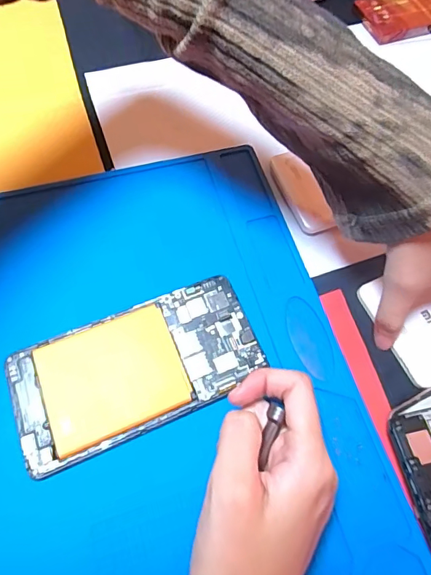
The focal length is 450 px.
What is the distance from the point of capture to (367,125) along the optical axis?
21.5 cm

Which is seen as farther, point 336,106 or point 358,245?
point 358,245

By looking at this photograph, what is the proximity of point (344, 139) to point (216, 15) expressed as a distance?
8.8 cm

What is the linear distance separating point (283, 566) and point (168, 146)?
0.929 feet

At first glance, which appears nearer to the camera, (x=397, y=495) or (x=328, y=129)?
(x=328, y=129)

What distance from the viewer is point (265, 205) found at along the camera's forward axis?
1.132 feet

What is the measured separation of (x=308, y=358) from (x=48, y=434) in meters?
0.162

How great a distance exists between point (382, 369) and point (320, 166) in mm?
142

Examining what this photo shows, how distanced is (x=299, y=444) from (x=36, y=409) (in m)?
0.152

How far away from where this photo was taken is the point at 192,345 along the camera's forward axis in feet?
0.959

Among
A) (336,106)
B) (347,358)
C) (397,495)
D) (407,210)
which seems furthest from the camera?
(347,358)

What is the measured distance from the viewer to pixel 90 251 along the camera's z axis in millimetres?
328

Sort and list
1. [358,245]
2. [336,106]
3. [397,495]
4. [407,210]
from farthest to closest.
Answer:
[358,245]
[397,495]
[407,210]
[336,106]

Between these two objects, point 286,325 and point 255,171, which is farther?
point 255,171

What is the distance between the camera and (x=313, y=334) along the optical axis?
0.310 metres

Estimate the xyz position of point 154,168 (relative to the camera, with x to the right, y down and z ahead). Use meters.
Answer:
(-0.048, -0.095, 0.346)

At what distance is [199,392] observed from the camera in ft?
0.924

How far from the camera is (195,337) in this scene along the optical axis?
29.4 cm

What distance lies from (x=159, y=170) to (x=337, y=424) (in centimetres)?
21.7

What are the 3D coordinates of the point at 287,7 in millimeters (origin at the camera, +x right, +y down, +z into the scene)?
(35, -135, 203)

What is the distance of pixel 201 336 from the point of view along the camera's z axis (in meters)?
0.294

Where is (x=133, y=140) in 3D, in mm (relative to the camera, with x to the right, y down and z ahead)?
(-68, -122, 359)

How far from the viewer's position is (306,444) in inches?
8.74
